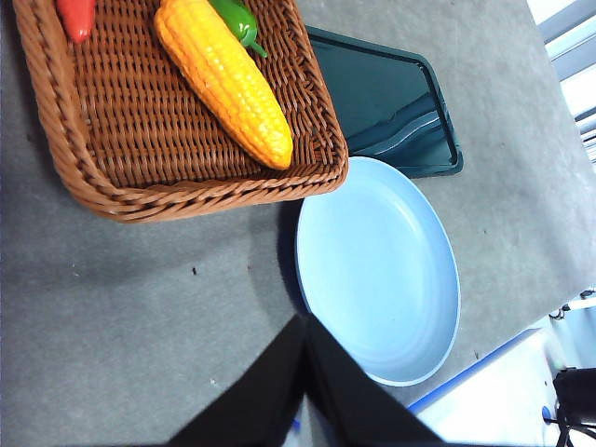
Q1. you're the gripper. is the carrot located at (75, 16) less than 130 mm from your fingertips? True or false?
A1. false

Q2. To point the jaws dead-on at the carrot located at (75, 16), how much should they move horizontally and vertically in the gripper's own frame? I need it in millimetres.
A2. 141 mm to the left, then 99 mm up

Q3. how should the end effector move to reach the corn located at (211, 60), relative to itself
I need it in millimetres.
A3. 64 mm to the left, then 74 mm up, then 204 mm forward

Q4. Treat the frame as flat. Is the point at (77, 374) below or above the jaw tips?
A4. below

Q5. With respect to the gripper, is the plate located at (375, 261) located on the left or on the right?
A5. right

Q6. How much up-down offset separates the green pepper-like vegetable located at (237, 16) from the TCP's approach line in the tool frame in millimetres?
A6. 106 mm up

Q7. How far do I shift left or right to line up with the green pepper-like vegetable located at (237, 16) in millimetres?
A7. 52 mm to the left

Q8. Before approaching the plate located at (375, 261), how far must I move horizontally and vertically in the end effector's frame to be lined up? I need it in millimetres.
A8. 66 mm to the right, then 102 mm down

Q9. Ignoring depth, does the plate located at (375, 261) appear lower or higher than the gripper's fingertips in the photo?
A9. higher

